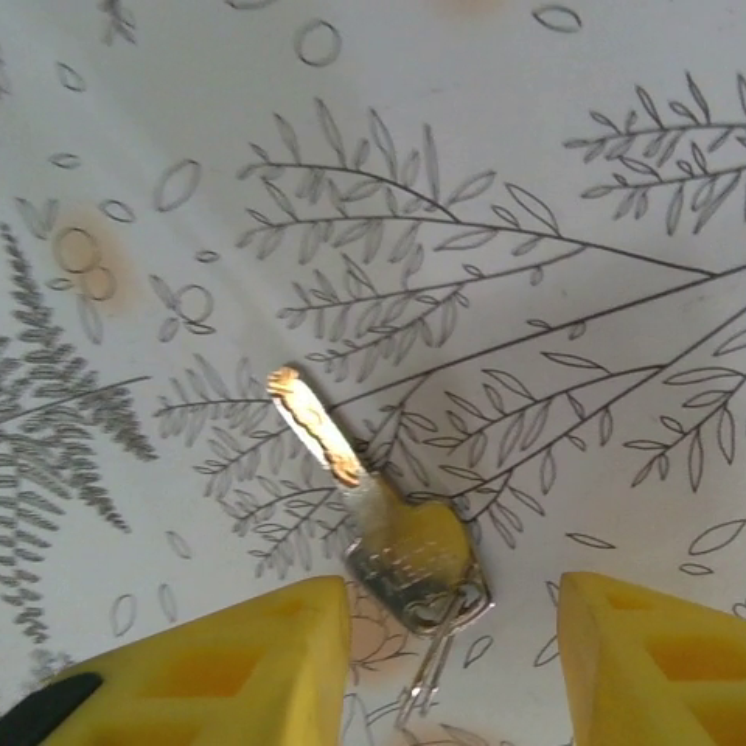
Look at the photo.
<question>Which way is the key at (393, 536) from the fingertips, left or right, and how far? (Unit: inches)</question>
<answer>left by 0.4</answer>
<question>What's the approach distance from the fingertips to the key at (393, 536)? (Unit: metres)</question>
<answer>0.013</answer>
